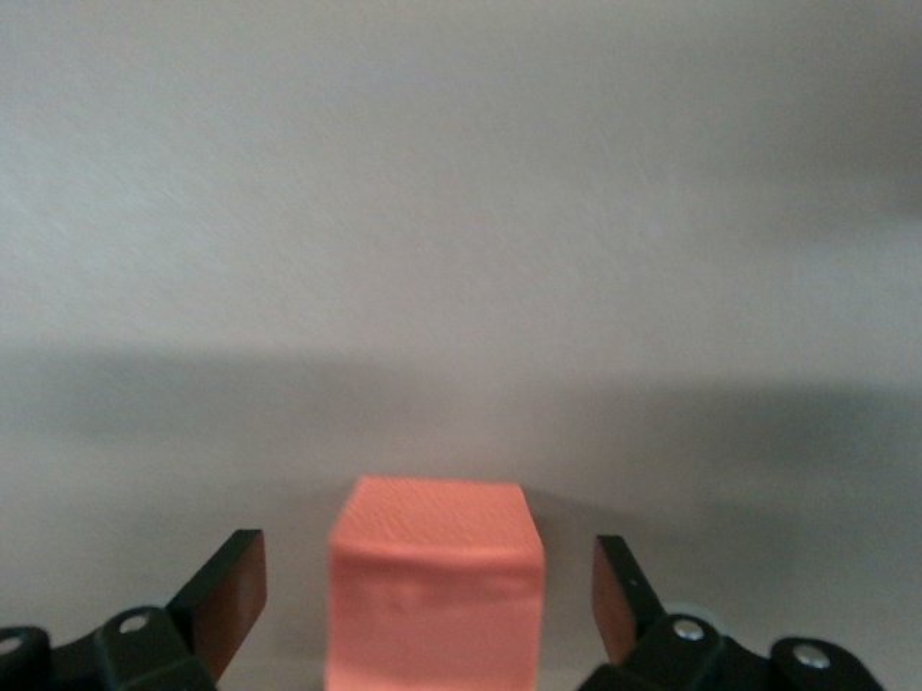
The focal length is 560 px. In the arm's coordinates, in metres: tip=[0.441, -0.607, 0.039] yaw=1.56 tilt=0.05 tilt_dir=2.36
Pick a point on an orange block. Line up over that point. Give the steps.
Orange block: at (434, 585)
Where the gripper would land: (430, 562)
Gap right in the picture ≈ 0.001 m
Gap up in the picture ≈ 0.000 m
Picture right, in the arm's axes = (cos(yaw), sin(yaw)) = (cos(1.56), sin(1.56)) = (0.011, 1.000)
Picture up, in the arm's axes = (-sin(yaw), cos(yaw)) = (-1.000, 0.011)
Move = gap right × picture right + gap up × picture up = 0.001 × (0.011, 1.000) + 0.000 × (-1.000, 0.011) = (0.000, 0.001) m
New position = tip + move = (0.441, -0.607) + (0.000, 0.001) = (0.441, -0.606) m
Distance to move = √(0.000² + 0.001²) = 0.001 m
Lined up already (within 0.02 m)? 0.001 < 0.02, so yes
